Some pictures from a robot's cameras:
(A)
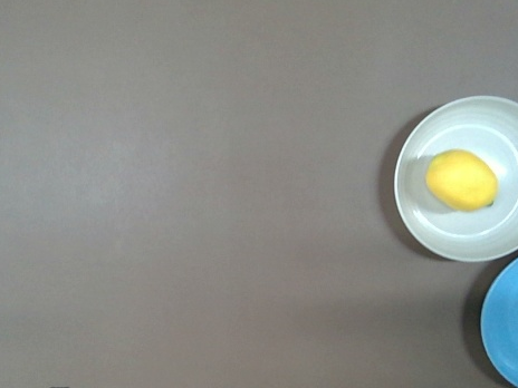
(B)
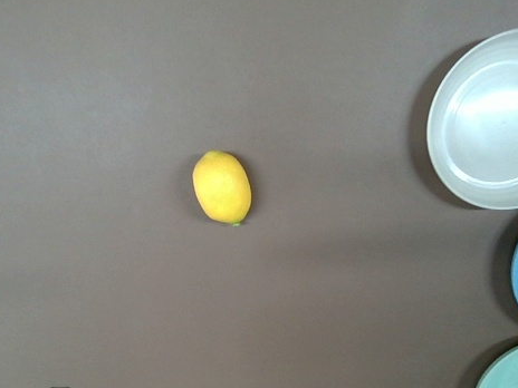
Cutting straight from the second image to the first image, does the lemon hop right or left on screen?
right

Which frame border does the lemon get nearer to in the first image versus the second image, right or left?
right

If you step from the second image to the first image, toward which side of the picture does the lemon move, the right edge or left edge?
right edge

